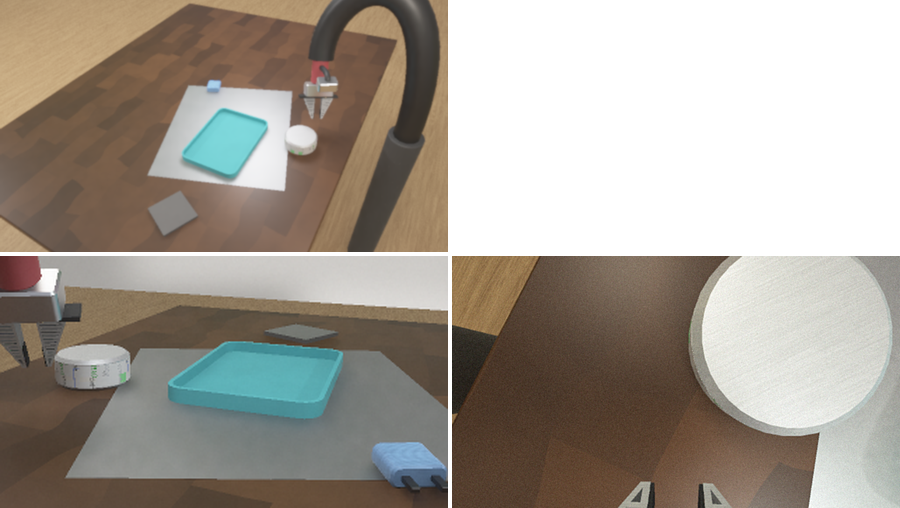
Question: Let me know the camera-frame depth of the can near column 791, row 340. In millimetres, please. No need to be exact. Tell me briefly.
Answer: Roughly 135 millimetres.

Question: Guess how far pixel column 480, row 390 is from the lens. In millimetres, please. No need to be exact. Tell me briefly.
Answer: 169 millimetres from the camera.

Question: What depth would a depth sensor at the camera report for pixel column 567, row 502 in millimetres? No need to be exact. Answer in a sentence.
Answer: Pixel column 567, row 502 sits about 170 millimetres away.

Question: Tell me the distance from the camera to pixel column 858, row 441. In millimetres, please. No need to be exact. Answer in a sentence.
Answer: I'd say 171 millimetres.

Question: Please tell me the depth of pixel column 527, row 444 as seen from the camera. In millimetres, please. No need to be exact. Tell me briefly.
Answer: Somewhere near 170 millimetres.

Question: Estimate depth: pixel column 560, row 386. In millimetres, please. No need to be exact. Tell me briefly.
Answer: Roughly 170 millimetres from the viewpoint.

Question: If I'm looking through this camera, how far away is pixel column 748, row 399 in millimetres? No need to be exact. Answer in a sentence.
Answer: It's about 135 millimetres away.

